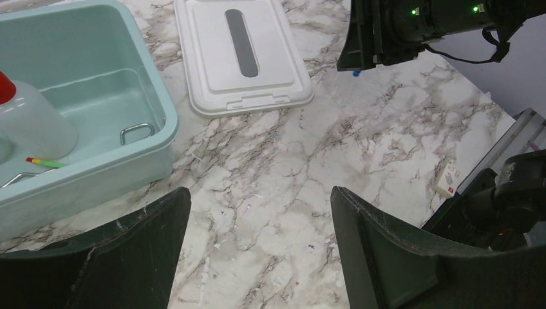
(1) To grab the teal bin seen at 75,51, do I steer left or right?
Solution: That's left.
(2) Report the distance the teal bin seen at 75,51 lies ahead of the fingertips along the gripper's heading. (in cm)
Solution: Still 25.6 centimeters.
